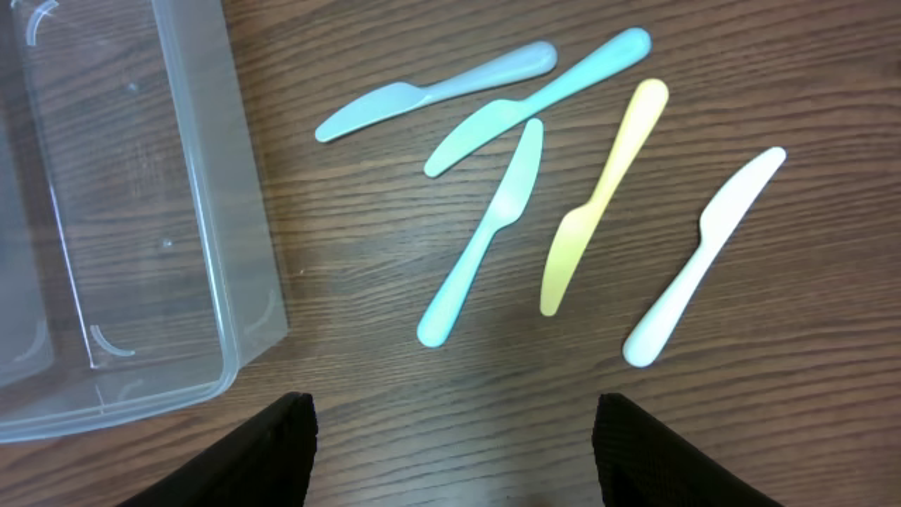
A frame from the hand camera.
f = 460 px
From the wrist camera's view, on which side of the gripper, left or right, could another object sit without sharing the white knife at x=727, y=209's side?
Left

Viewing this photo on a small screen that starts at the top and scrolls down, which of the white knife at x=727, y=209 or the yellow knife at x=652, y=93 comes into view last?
The white knife

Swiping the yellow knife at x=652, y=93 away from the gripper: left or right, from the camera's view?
Right

